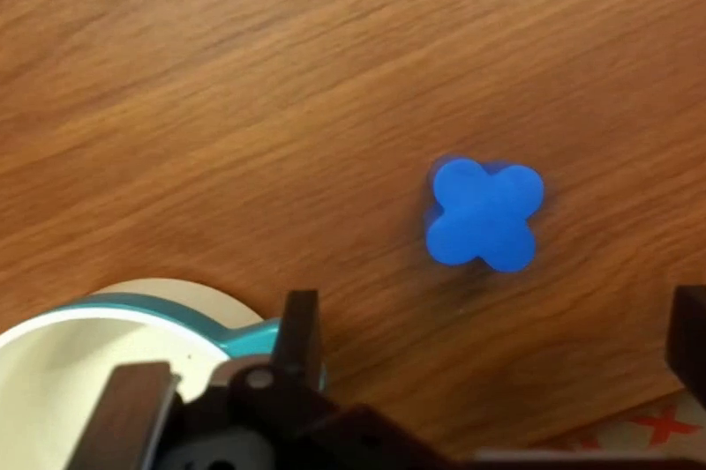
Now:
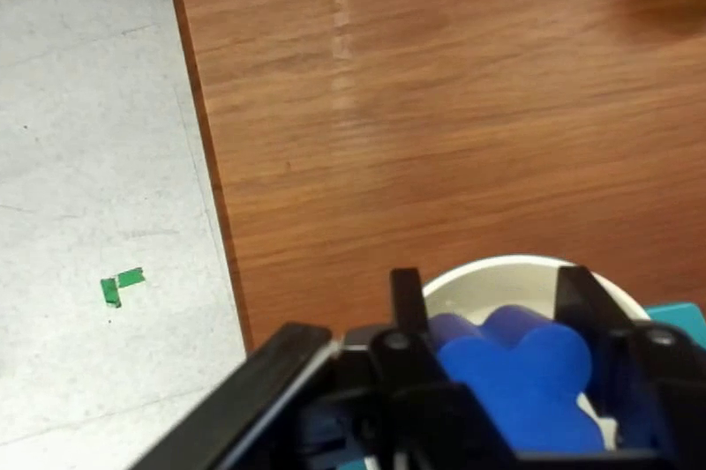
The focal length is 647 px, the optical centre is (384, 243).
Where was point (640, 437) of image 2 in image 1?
on the gripper
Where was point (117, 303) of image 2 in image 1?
hidden
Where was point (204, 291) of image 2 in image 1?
hidden
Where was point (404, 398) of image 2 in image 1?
on the gripper
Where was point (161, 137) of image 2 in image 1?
hidden
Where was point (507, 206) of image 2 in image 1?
[141, 204]
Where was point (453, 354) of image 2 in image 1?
moved
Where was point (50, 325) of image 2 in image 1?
out of view
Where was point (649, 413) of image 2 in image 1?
on the gripper
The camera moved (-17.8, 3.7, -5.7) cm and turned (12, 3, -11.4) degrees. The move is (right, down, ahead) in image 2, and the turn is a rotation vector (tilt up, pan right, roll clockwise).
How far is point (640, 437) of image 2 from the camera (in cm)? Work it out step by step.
Match in image 1: it moves with the camera, so can't triangulate
Estimated depth ≈ 11.4 cm
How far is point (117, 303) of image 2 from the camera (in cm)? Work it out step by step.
Match in image 1: hidden, so can't triangulate
Estimated depth ≈ 106.7 cm
